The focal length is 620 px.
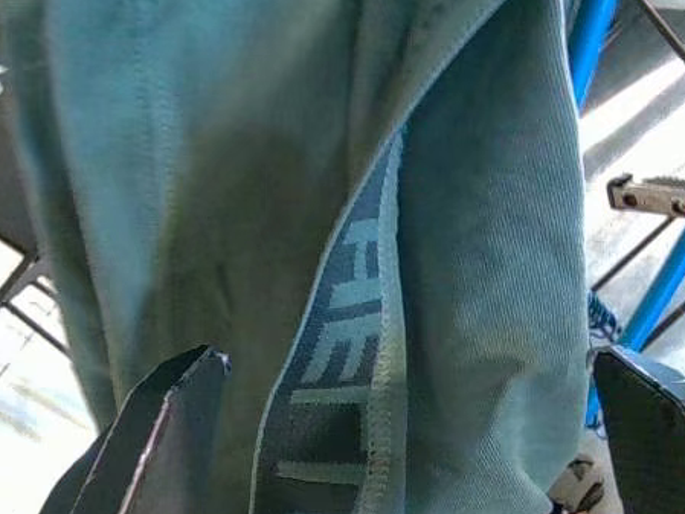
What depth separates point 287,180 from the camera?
115 millimetres

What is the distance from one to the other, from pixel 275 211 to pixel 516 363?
2.07 inches

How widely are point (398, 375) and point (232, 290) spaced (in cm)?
3.6

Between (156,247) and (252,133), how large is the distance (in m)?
0.028

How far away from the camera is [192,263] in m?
0.119

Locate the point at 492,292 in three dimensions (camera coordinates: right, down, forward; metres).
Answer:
(0.027, 0.006, 0.111)

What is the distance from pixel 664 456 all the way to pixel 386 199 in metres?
0.058

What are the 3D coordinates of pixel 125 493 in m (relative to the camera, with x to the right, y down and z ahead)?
(-0.024, 0.027, 0.069)

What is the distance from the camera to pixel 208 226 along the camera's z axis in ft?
0.386

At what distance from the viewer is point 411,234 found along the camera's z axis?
115 millimetres

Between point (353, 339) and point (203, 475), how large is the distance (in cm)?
3.4

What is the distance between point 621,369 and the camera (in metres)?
0.100

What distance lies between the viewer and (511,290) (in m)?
0.110

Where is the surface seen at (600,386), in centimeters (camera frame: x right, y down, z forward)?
(4.5, 2.3, 10.7)

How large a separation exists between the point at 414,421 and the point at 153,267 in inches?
2.30

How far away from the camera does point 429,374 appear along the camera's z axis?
0.118 m

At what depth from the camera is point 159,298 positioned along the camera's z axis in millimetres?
119

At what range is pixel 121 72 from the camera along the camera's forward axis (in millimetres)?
107
